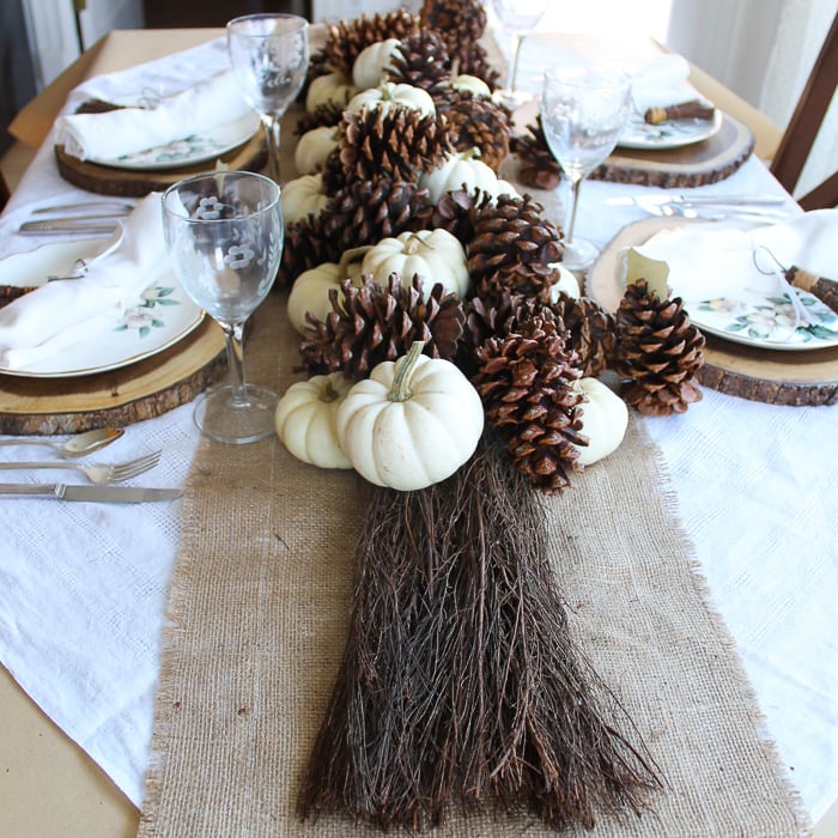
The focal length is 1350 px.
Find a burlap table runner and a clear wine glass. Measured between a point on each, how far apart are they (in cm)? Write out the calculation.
Burlap table runner: at (302, 630), depth ~ 84.1 cm
Clear wine glass: at (228, 281), depth ~ 91.9 cm
Difference in the image plane ~ 23.2 cm
Depth difference = 91.9 - 84.1 = 7.8 cm
Distance = sqrt(difference in the image plane**2 + depth difference**2) = sqrt(23.2**2 + 7.8**2) = 24.5 cm
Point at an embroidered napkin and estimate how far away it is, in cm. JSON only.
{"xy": [152, 120], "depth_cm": 136.8}
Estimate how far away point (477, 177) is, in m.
1.14
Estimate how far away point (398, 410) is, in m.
0.87
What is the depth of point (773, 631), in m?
0.85
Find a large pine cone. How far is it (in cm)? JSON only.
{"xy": [534, 401], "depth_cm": 89.9}
